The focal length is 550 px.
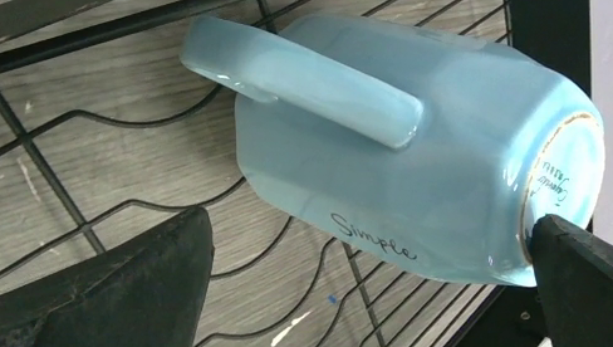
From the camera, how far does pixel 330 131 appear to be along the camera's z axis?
0.511 feet

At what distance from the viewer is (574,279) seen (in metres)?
0.109

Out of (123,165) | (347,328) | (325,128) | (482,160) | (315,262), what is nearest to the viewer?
(482,160)

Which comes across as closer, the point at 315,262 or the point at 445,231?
the point at 445,231

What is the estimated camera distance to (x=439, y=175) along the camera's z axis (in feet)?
0.444

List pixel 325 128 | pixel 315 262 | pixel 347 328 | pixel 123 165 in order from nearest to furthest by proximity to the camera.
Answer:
pixel 325 128
pixel 123 165
pixel 315 262
pixel 347 328

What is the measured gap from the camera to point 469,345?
325 millimetres

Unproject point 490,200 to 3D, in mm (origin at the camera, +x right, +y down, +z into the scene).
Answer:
(45, 7, 128)

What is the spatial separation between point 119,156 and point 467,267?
0.135 metres

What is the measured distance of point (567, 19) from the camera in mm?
303

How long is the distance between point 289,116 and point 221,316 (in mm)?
131

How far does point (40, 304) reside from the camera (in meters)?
0.089

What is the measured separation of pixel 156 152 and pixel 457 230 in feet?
0.421

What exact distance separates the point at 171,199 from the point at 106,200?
0.082 feet

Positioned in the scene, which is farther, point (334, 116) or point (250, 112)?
point (250, 112)

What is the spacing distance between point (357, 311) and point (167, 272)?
211 mm

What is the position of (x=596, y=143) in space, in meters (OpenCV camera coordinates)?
(0.081, -0.008, 0.142)

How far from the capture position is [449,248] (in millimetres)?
139

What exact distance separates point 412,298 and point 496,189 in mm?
221

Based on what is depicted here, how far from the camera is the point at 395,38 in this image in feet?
0.545

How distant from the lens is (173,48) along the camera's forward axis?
21.1cm

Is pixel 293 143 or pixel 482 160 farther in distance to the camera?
pixel 293 143

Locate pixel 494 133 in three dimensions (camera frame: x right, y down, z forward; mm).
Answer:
(47, -10, 129)
